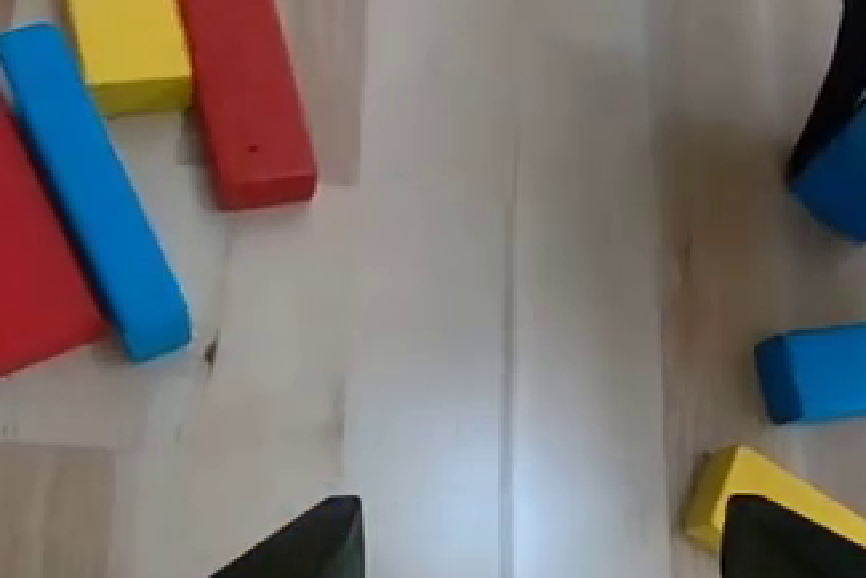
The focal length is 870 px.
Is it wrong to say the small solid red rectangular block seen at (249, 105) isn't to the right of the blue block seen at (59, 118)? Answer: yes
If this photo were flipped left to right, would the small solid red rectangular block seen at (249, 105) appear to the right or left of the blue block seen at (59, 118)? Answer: left
